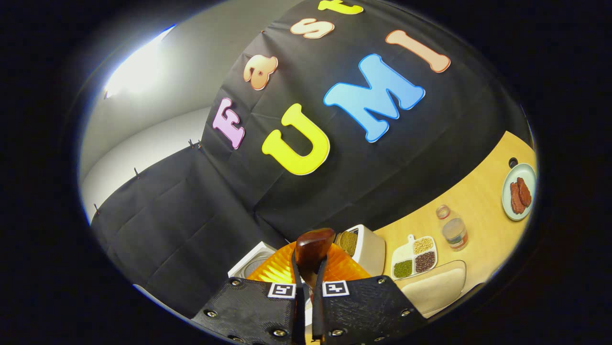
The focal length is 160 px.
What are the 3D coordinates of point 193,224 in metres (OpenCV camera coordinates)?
(-0.838, 0.408, 0.844)

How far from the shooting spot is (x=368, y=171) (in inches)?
24.50

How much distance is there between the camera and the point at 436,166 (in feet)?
1.550

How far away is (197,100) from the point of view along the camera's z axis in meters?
1.507

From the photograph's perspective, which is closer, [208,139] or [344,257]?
[344,257]

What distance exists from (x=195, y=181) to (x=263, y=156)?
24.38 inches

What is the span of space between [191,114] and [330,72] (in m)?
2.227

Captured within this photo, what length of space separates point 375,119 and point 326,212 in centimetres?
56.4

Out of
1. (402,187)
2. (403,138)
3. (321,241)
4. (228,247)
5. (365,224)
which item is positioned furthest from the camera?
(228,247)

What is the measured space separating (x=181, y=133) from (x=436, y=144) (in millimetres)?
2604

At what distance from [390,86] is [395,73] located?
3.09 inches

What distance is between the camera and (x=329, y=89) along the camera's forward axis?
0.545 m

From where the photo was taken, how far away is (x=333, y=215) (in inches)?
30.53

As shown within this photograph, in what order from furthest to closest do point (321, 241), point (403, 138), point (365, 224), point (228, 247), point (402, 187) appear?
point (228, 247)
point (365, 224)
point (402, 187)
point (403, 138)
point (321, 241)

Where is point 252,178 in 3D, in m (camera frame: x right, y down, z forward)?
(-0.338, 0.018, 0.889)

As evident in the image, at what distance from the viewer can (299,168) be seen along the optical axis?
2.432 feet

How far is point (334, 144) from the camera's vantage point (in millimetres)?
636

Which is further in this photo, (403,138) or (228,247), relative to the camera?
(228,247)

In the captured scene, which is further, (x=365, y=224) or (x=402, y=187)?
(x=365, y=224)

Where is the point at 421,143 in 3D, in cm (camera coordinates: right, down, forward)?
(44.8, -14.5, 47.3)

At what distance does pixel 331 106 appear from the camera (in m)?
0.574

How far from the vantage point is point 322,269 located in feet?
0.283

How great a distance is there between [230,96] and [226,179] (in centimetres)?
64.9
